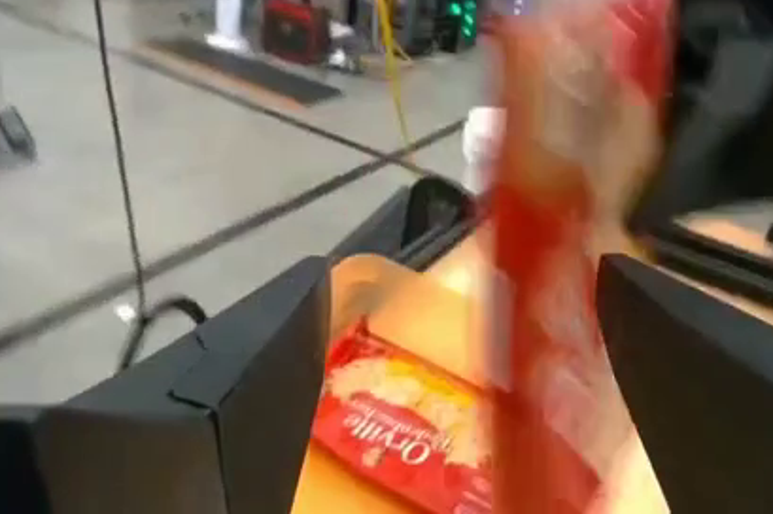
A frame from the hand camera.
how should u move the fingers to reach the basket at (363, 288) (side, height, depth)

left 4.1 cm, down 16.6 cm, forward 28.8 cm

